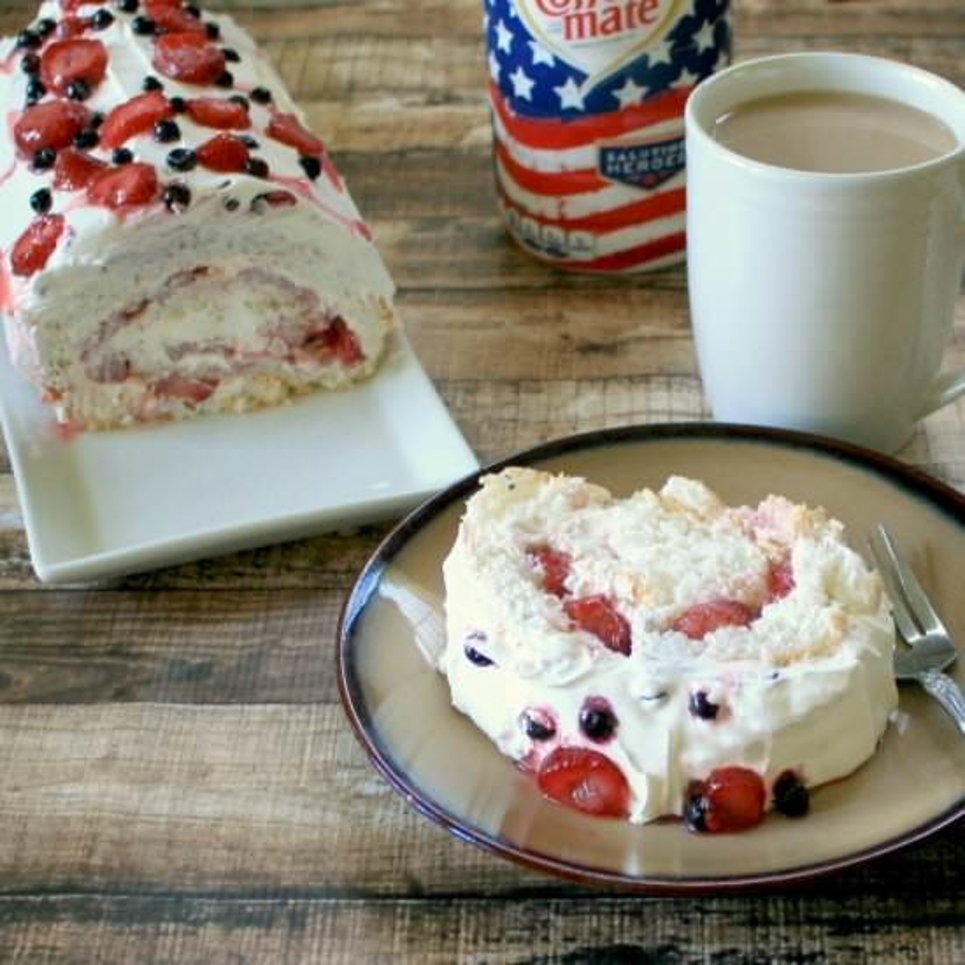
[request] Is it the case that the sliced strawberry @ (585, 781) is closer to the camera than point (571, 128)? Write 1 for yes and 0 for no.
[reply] 1
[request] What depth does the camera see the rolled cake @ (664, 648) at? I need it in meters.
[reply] I'd estimate 0.661 meters.
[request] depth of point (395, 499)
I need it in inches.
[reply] Somewhere near 32.0 inches.
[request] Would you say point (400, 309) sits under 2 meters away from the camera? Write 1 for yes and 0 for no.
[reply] 1
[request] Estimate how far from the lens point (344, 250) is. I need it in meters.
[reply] It's 0.918 meters away.
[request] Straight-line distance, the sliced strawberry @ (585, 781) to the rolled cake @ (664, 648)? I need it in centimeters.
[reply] They're about 4.2 centimeters apart.
